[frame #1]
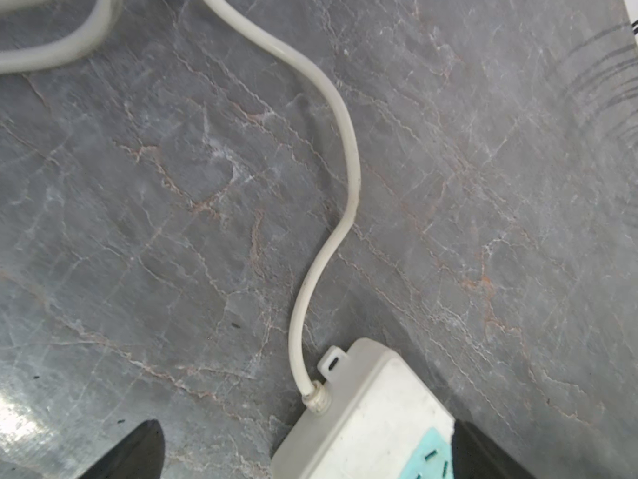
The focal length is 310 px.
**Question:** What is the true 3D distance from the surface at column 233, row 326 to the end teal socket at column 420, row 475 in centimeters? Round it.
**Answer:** Roughly 11 centimetres in a straight line.

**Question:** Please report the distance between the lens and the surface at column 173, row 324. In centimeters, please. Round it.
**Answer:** About 13 centimetres.

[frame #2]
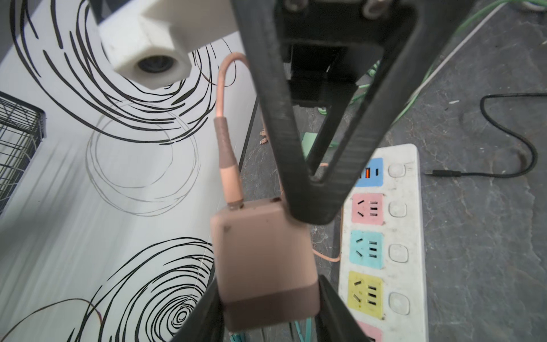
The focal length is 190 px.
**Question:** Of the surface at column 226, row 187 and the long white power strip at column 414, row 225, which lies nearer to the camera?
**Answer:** The surface at column 226, row 187, by the look of it.

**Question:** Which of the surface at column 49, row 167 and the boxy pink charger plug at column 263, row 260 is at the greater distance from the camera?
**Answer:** The surface at column 49, row 167 is deeper.

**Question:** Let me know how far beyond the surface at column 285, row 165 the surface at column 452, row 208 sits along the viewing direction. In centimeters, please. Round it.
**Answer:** 14 centimetres farther.

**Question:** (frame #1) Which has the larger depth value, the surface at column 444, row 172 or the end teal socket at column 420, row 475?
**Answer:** My answer is the surface at column 444, row 172.

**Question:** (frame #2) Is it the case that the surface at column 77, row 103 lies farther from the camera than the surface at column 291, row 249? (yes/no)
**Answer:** yes

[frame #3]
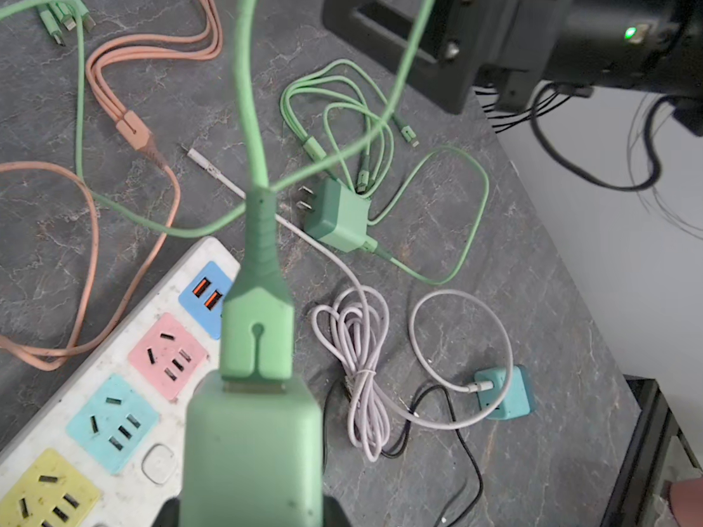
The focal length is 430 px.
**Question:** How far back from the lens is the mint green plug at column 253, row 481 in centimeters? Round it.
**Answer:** It's 7 centimetres away.

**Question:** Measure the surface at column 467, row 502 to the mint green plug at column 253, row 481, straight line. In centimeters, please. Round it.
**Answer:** Roughly 37 centimetres in a straight line.

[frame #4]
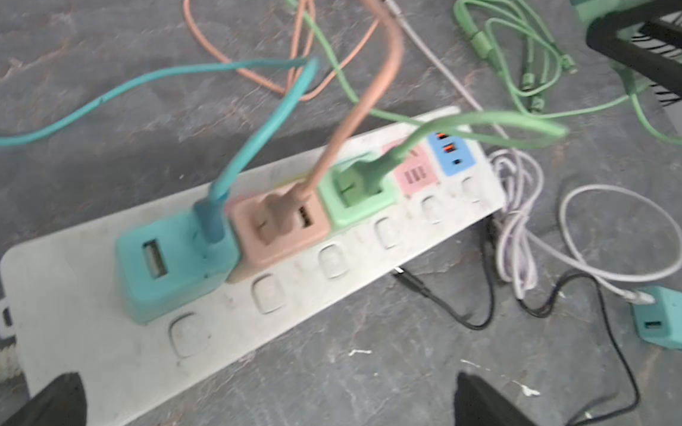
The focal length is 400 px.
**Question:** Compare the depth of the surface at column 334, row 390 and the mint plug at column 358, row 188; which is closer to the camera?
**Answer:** That would be the mint plug at column 358, row 188.

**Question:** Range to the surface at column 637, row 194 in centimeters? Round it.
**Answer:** I'd estimate 47 centimetres.

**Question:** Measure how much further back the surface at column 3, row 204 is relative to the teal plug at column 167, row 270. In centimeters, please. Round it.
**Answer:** Depth difference is 4 centimetres.

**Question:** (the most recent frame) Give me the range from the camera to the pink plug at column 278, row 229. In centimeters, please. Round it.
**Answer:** That's 14 centimetres.

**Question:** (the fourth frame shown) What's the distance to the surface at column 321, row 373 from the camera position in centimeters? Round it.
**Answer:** I'd estimate 24 centimetres.

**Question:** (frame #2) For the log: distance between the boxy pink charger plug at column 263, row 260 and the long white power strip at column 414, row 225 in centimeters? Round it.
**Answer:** About 19 centimetres apart.

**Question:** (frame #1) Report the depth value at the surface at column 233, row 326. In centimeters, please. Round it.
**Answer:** About 14 centimetres from the camera.

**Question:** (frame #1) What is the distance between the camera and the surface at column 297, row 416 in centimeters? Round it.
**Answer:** About 16 centimetres.

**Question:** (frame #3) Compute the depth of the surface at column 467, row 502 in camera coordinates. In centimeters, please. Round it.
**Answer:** That's 39 centimetres.

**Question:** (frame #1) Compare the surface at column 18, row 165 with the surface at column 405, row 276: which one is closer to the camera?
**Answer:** Closer: the surface at column 18, row 165

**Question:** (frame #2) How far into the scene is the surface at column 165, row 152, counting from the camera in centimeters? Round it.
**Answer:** It's 40 centimetres away.

